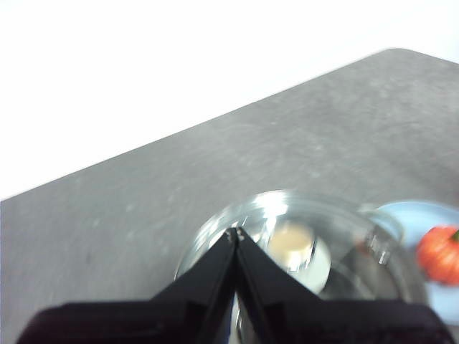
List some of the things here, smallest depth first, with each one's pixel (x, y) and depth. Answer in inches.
silver metal pot: [367, 260]; 13.9 in
red pumpkin: [437, 253]; 16.2 in
light blue plate: [417, 218]; 20.6 in

